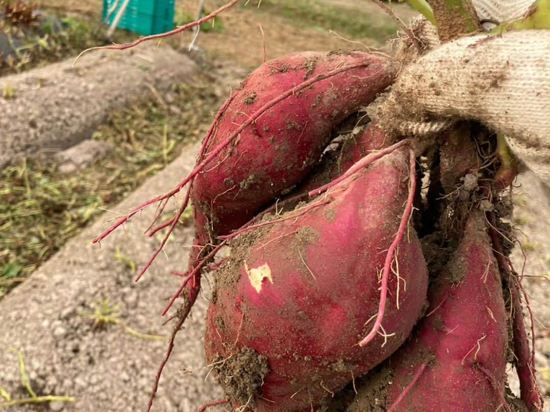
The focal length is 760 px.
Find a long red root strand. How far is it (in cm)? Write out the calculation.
Pixel: (215, 152)
Edges: (94, 242), (365, 61)
Size in pixels = √((365 − 94)² + (242 − 61)²) = 326 px
Real size ≈ 20.4 cm
Depth = focal length × real size / size in pixels = 760 × 20.4 / 326 = 47.6 cm
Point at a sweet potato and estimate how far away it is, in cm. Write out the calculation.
Pixel: (280, 131)
Edges: (198, 226), (359, 52)
Size in pixels = √((359 − 198)² + (226 − 52)²) = 237 px
Real size ≈ 15.4 cm
Depth = focal length × real size / size in pixels = 760 × 15.4 / 237 = 49.4 cm
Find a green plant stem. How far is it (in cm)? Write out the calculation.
Pixel: (504, 152)
Edges: (497, 134), (511, 166)
Size in pixels = √((511 − 497)² + (166 − 134)²) = 35 px
Real size ≈ 2.1 cm
Depth = focal length × real size / size in pixels = 760 × 2.1 / 35 = 45.6 cm
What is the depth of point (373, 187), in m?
0.438
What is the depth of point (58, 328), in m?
0.685
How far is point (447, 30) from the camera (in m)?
0.444
